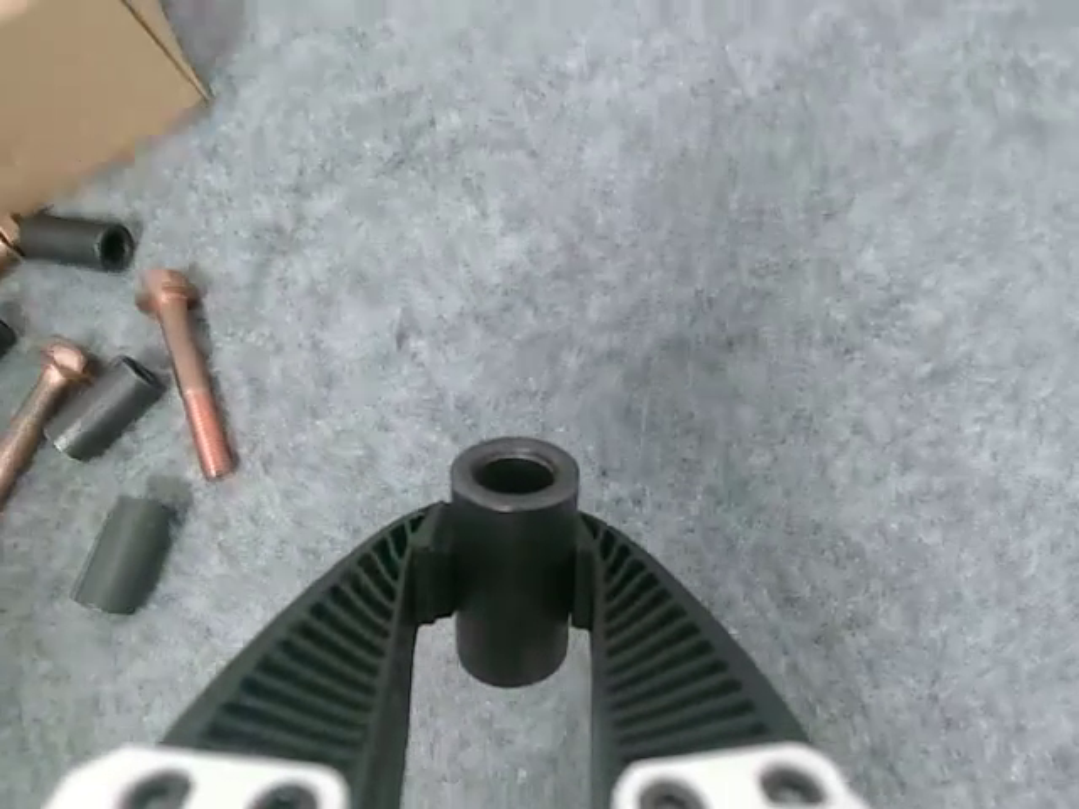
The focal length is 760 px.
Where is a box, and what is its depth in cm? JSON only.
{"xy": [68, 86], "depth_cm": 24.6}
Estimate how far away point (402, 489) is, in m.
0.24
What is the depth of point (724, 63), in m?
0.27
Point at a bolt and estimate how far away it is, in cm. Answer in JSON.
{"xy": [191, 380], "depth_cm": 25.2}
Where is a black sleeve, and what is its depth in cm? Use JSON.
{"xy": [515, 565], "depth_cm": 11.5}
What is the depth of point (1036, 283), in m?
0.24
